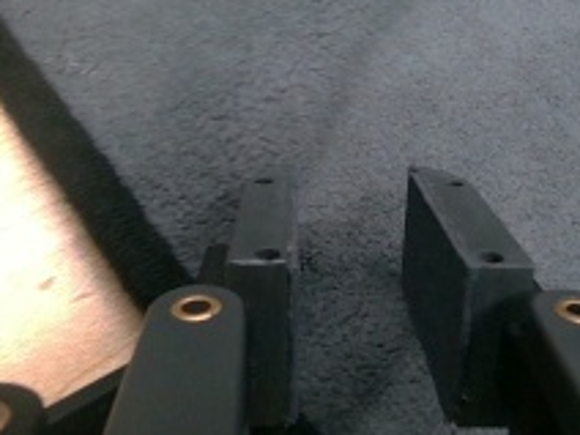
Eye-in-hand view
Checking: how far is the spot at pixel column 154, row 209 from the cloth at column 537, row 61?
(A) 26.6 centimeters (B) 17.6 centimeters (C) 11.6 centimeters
(C)
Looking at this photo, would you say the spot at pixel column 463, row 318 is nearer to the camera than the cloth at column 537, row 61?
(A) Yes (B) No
(A)
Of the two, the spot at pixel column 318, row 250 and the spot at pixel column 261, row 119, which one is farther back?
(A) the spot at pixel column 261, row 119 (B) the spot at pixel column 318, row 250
(A)
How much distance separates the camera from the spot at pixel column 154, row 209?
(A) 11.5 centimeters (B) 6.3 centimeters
(A)
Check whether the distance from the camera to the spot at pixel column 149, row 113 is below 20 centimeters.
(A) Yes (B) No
(A)
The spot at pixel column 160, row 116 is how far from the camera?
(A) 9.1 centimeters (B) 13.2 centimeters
(B)
